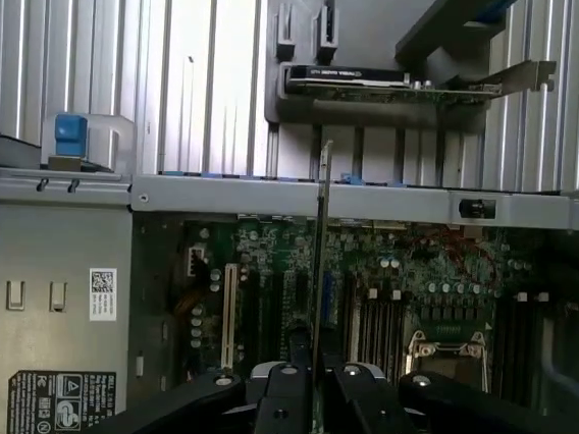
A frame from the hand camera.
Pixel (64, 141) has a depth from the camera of 19.8cm.
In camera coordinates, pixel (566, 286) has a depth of 35.2cm.
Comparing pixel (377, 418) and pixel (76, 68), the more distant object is pixel (76, 68).
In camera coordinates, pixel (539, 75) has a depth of 25.8cm.
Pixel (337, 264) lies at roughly 35.6cm from the camera.
